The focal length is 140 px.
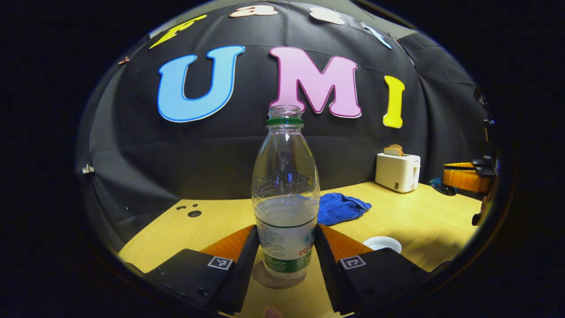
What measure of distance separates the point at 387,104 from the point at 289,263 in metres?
0.71

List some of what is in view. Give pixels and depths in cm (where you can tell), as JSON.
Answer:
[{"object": "blue cloth", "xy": [341, 207], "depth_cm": 34.9}, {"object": "white saucer", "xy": [382, 243], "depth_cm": 17.3}, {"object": "worktop", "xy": [212, 221], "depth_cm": 34.9}, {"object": "toaster", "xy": [397, 171], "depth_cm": 44.0}, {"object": "water bottle", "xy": [286, 194]}, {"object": "round coaster", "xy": [276, 279]}]

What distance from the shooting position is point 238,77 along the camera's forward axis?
1.120 ft

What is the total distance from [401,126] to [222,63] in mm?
824

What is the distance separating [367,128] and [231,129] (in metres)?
0.50

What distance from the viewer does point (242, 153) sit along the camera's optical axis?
1.419 ft

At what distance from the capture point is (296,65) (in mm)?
359

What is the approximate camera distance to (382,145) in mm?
541

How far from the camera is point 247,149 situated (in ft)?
1.41

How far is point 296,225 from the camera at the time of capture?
0.312 feet

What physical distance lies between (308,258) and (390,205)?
1.368 ft

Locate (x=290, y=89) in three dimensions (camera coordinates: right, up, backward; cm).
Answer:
(1.3, 25.0, -38.3)

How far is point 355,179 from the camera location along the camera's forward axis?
0.58 meters

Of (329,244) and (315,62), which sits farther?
(315,62)

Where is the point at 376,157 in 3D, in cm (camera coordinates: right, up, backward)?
(42.0, 2.2, -56.5)

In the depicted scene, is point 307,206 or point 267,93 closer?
point 307,206

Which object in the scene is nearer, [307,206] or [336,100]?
[307,206]

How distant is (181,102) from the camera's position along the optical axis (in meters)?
0.32
